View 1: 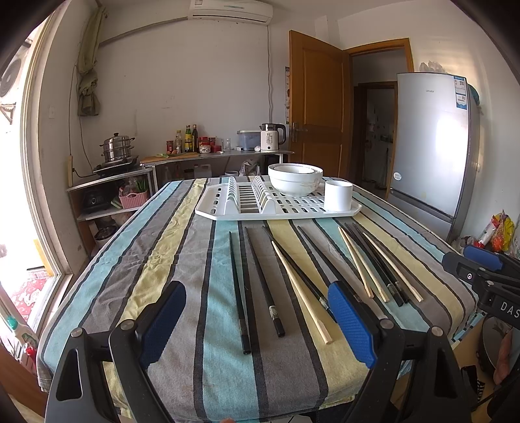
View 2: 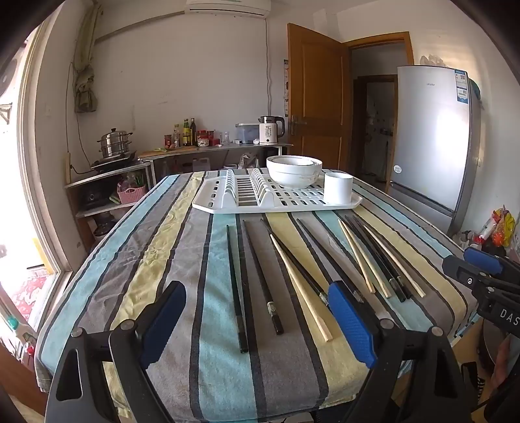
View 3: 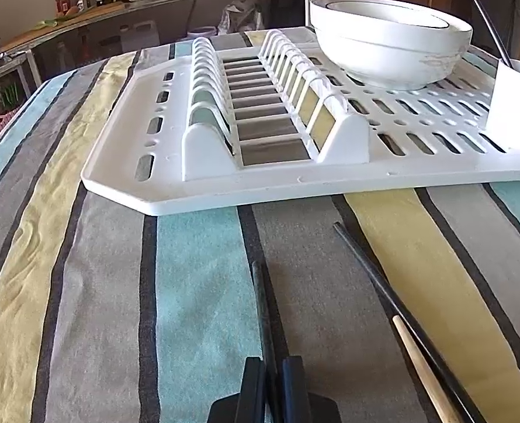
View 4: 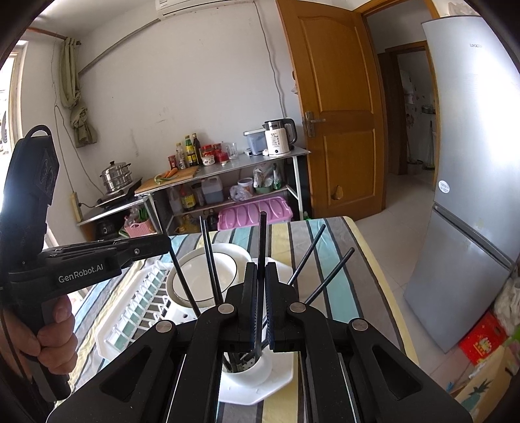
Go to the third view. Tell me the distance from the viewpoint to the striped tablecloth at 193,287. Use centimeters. About 15.4 centimetres.
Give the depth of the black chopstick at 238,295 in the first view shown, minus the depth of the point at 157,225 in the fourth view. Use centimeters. -105.6 centimetres.
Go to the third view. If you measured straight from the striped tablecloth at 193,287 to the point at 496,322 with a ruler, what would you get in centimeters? About 13.8 centimetres.
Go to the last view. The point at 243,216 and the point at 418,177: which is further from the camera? The point at 418,177.
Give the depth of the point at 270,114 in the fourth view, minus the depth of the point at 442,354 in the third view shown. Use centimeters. 138.3 centimetres.
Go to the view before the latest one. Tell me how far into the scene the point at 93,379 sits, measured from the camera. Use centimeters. About 12.2 centimetres.
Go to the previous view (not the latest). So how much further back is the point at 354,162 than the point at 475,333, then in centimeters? About 7.8 centimetres.
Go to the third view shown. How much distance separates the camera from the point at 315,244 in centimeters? About 17.0 centimetres.
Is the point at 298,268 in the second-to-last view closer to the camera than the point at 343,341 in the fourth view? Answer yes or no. No.
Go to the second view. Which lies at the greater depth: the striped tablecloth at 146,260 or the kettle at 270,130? The kettle.
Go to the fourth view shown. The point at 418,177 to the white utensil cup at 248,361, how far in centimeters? About 333.3 centimetres.
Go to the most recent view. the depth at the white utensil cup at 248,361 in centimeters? About 19.3 centimetres.
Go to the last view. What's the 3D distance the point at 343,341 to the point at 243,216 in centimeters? About 142.9 centimetres.
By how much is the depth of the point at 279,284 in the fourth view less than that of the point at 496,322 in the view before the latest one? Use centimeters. 3.2 centimetres.
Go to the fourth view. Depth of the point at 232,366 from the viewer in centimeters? About 18.6 centimetres.
